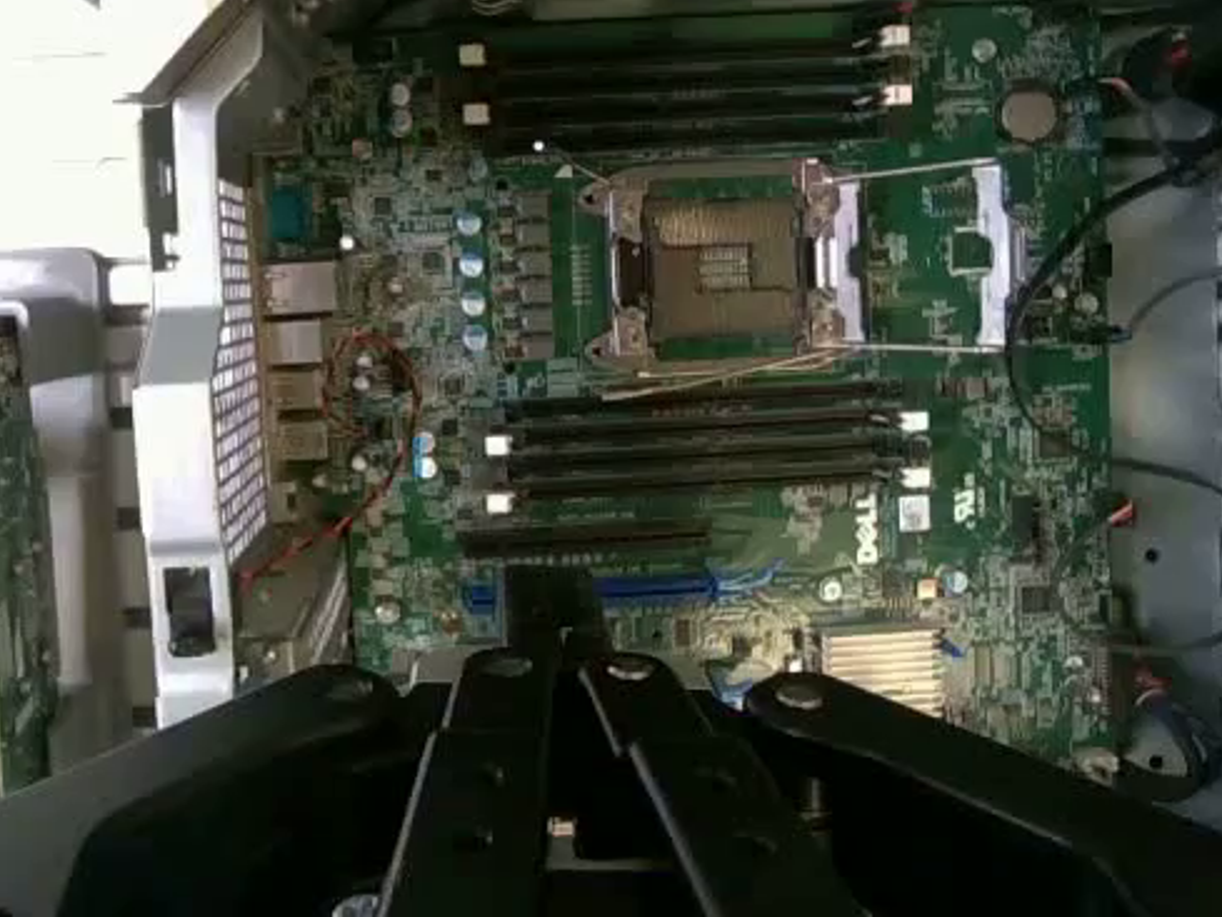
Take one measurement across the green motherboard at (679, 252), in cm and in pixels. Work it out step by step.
Physical span ≈ 23.5 cm
Edges: (674, 17), (688, 657)
Span in pixels = √((688 − 674)² + (657 − 17)²) = 640 px
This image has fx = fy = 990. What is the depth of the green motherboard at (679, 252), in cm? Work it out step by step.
Distance = focal length × physical span / span in pixels = 990 × 23.5 / 640 = 36.4 cm
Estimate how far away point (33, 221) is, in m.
0.375
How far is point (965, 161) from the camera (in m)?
0.357
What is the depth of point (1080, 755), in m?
0.369
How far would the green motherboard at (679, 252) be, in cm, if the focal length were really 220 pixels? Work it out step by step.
Distance = focal length × physical span / span in pixels = 220 × 23.5 / 640 = 8.1 cm
